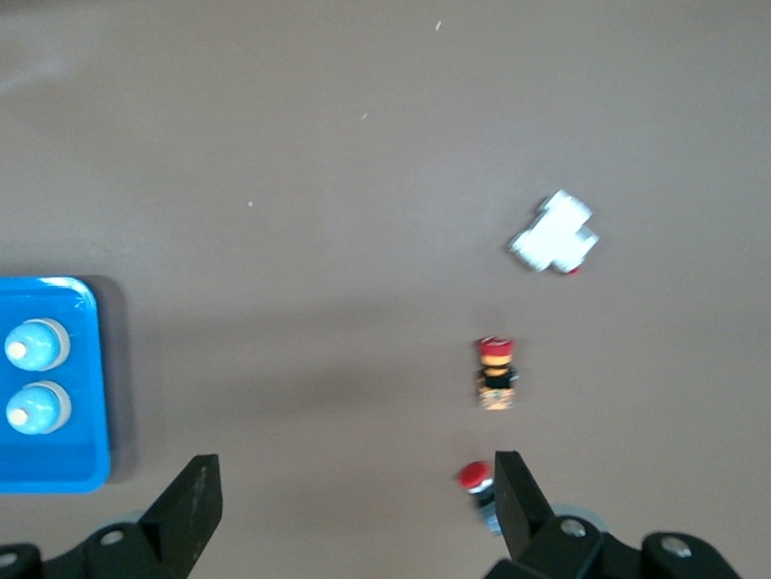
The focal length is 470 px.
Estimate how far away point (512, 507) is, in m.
0.13
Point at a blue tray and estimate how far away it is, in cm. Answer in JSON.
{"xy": [68, 458], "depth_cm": 59.0}
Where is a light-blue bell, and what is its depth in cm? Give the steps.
Position in the image: (39, 343)
Opposite edges: (37, 319), (37, 370)
Apparent span = 370 − 319 = 51 px
Actual span ≈ 6.2 cm
Depth = focal length × actual span ÷ apparent span = 470 × 6.2 ÷ 51 = 57.1 cm
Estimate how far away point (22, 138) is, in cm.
55.9
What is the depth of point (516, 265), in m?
0.54
